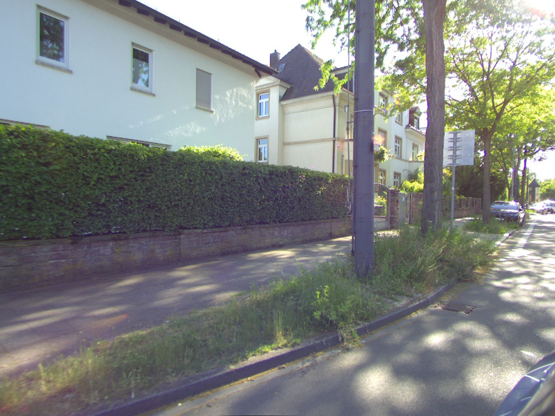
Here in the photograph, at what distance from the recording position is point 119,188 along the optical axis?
5.76 m

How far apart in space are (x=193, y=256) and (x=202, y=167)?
1.75 metres

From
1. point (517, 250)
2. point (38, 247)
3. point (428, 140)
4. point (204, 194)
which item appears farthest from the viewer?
point (517, 250)

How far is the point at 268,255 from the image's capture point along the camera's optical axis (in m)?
7.85

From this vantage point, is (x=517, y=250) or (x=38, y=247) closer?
(x=38, y=247)

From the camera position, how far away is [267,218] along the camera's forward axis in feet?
29.0

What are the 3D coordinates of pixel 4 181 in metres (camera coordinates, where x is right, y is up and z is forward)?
(-3.52, 0.33, 4.26)

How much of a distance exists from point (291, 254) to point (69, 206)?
4790 millimetres

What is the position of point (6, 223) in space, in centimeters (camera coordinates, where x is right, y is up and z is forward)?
(-370, -20, 451)

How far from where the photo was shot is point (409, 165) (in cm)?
3412

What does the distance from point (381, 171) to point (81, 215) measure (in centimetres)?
2684

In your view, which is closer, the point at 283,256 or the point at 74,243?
the point at 74,243

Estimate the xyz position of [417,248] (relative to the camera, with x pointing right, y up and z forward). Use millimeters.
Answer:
(2730, -758, 6930)

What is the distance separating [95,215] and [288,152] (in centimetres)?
2017

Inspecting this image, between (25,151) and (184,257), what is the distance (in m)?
3.23

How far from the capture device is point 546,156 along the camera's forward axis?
150ft

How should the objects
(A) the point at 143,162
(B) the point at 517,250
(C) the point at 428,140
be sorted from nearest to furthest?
(A) the point at 143,162
(C) the point at 428,140
(B) the point at 517,250

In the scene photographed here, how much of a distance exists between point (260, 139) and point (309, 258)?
2034 centimetres

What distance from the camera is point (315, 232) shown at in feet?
35.5

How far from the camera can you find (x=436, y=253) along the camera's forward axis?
6700 millimetres

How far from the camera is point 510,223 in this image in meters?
20.1

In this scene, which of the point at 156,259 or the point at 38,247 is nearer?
the point at 38,247

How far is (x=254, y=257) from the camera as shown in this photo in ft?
24.6
